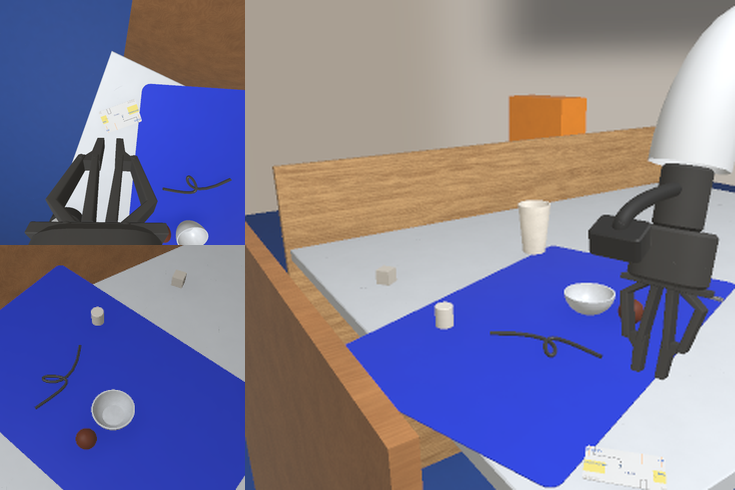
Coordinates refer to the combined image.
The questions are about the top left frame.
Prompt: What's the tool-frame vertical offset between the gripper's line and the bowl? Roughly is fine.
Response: The bowl is 0.38 m down.

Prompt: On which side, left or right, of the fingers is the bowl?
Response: Right for the bowl.

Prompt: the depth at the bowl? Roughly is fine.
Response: The depth is 0.37 m.

